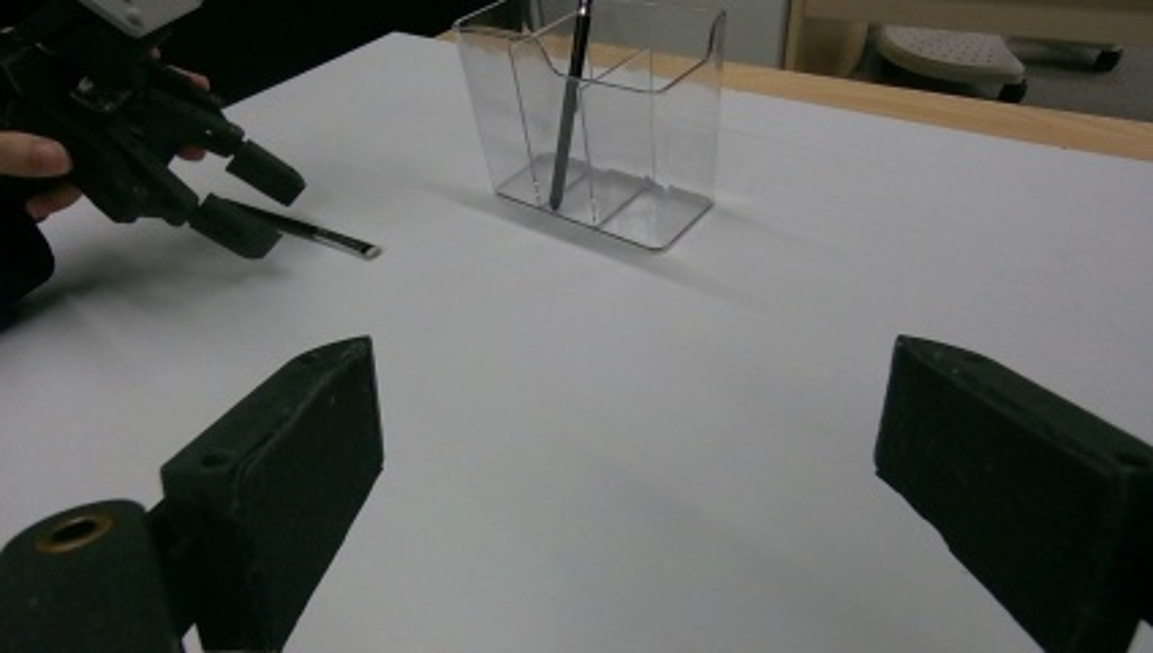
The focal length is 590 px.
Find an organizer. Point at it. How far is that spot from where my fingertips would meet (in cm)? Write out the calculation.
Where the fingertips would meet: pixel (621, 360), depth ≈ 11.2 cm
Organizer: pixel (643, 153), depth ≈ 27.3 cm
Forward = object depth − fingertip depth = 27.3 − 11.2 = 16.1 cm
Right of the fingertips ≈ 2.3 cm
Down from the fingertips ≈ -8.6 cm
Distance = √(forward² + right² + down²) = √(16.1² + 2.3² + (-8.6)²) = 18.4 cm
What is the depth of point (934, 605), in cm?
17.4
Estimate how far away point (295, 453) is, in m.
0.07
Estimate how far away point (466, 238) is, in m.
0.34
